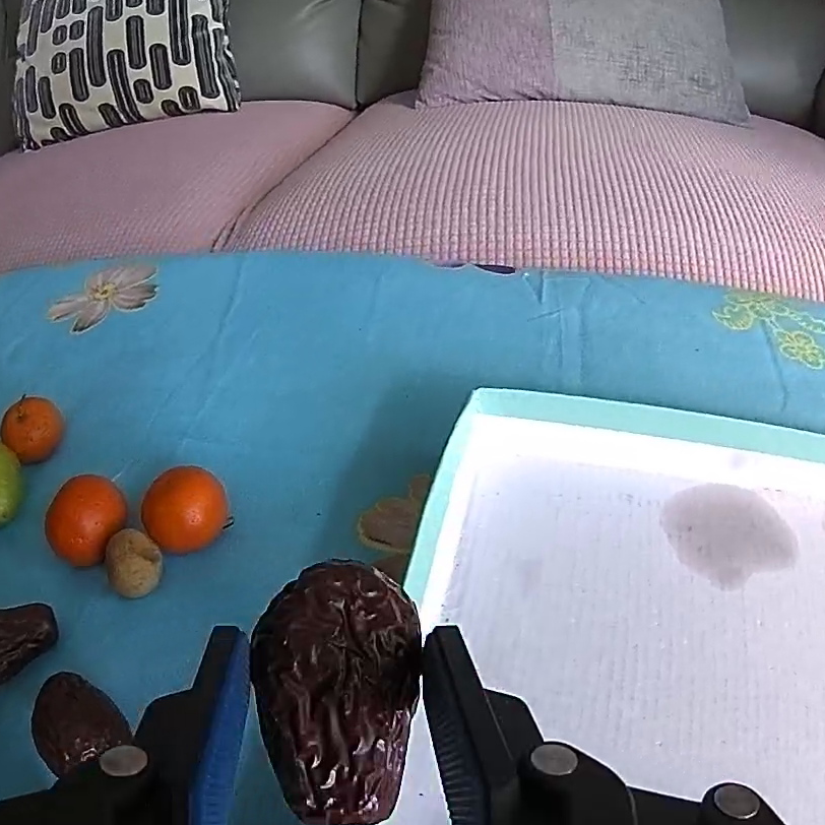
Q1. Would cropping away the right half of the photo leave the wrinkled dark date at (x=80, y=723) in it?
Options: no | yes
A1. yes

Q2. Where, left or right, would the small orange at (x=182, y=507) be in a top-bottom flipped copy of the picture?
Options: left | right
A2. left

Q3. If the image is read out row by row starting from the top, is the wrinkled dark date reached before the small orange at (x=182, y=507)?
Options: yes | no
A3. no

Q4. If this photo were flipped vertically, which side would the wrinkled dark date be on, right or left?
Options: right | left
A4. left

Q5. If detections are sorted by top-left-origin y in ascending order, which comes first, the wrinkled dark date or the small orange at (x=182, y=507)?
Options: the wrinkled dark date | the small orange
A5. the small orange

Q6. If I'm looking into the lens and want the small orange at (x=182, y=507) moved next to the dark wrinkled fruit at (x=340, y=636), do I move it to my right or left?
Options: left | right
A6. left

